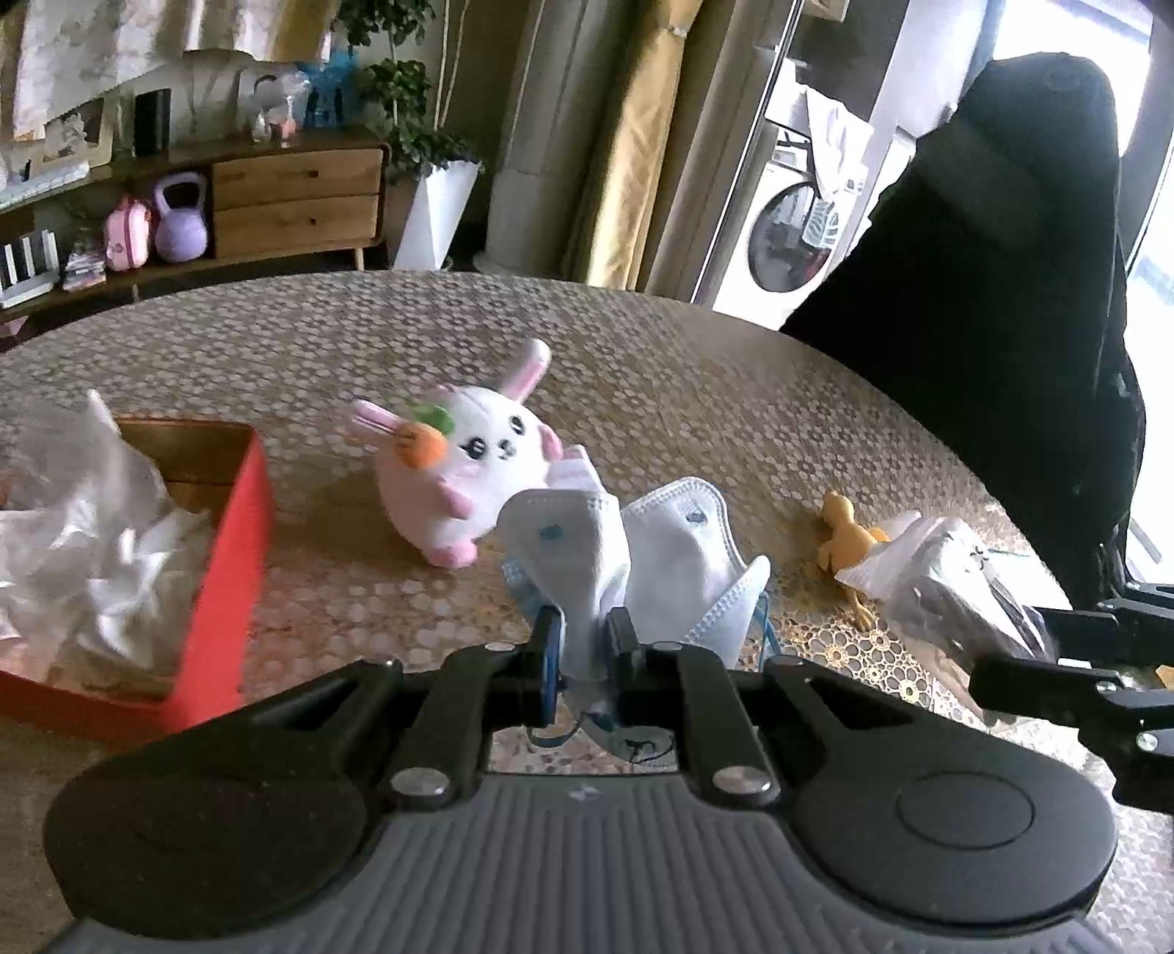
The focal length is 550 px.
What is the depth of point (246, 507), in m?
0.26
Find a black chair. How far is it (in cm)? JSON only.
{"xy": [990, 293], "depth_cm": 62.9}
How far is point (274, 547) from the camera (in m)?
0.30
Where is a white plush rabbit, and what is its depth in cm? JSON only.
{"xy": [469, 462], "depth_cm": 28.7}
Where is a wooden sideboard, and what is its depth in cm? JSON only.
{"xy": [293, 198], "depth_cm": 123.3}
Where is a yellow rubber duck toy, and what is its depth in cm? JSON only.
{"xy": [844, 543], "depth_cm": 38.6}
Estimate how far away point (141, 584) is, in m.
0.20
